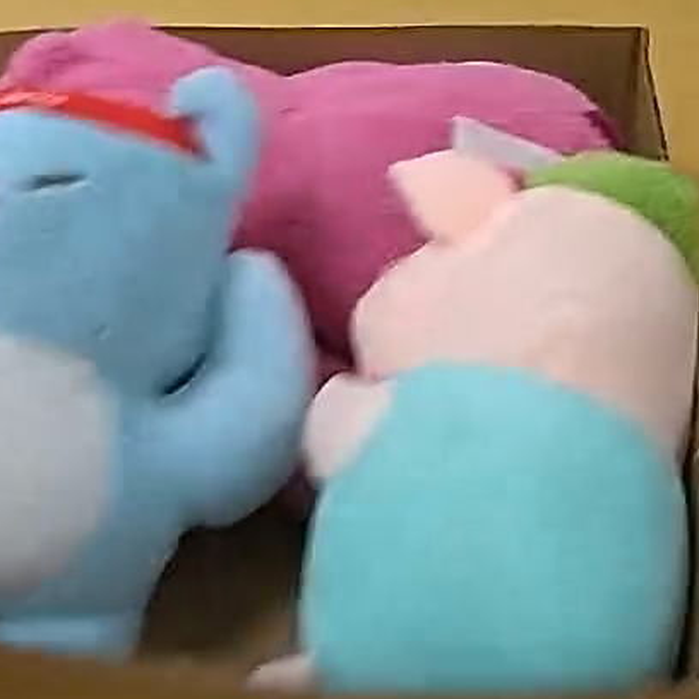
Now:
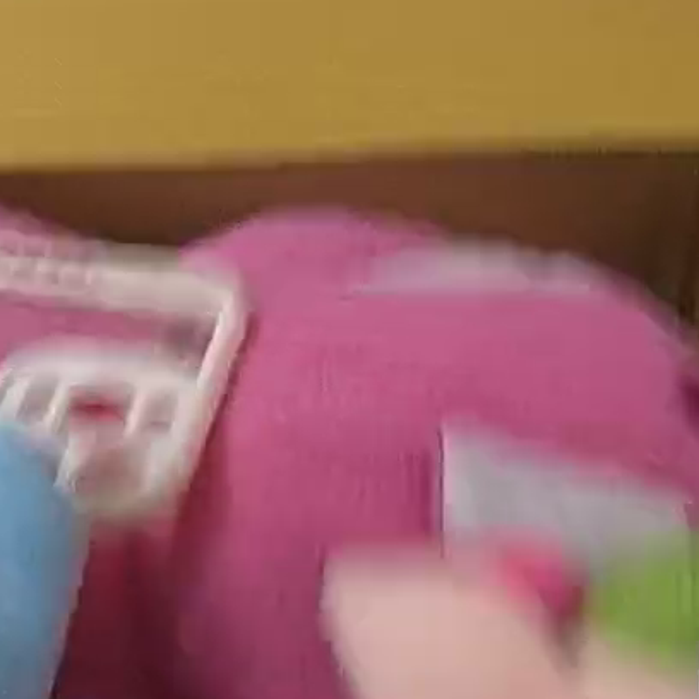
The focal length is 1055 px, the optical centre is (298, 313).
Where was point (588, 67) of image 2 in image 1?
[577, 18]
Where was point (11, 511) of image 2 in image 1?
[228, 118]
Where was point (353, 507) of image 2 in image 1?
[403, 142]
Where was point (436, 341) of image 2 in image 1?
[449, 78]
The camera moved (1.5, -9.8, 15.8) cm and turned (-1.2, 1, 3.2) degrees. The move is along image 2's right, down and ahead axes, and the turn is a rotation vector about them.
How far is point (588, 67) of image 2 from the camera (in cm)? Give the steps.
In image 1: (577, 18)
Lens distortion: too large to triangulate
Estimated depth ≈ 52.5 cm
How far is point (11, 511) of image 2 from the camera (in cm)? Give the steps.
In image 1: (228, 118)
Lens distortion: too large to triangulate
Estimated depth ≈ 16.4 cm
